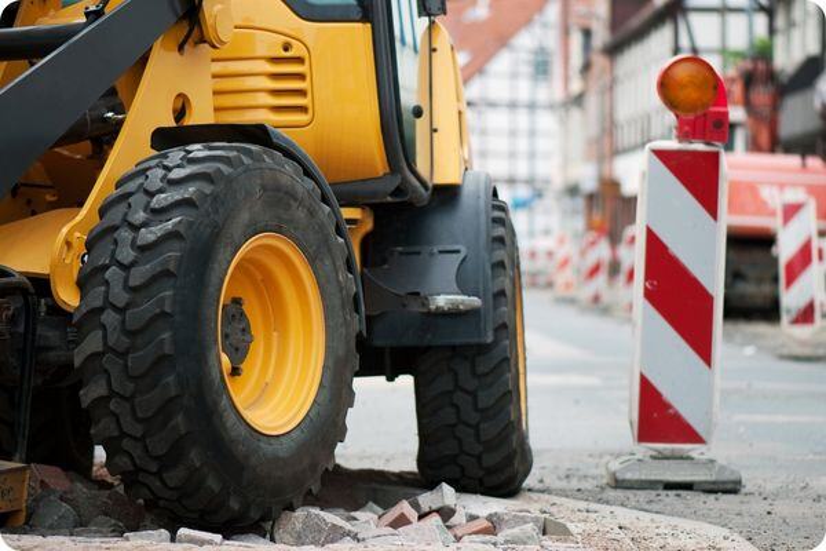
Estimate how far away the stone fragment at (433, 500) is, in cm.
846.4
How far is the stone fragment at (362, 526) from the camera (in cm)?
764.7
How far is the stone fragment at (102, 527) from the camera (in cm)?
770.0
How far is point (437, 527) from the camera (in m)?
7.890
